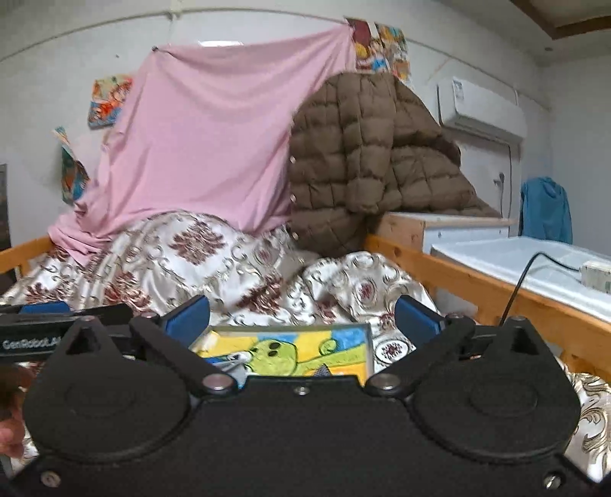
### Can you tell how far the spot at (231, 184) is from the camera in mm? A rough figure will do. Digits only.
1125

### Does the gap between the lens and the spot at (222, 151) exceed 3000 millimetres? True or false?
False

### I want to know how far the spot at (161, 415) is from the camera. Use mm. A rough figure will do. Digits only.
43

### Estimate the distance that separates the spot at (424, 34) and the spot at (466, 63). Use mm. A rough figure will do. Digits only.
402

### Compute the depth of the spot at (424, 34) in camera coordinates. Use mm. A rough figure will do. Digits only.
1448

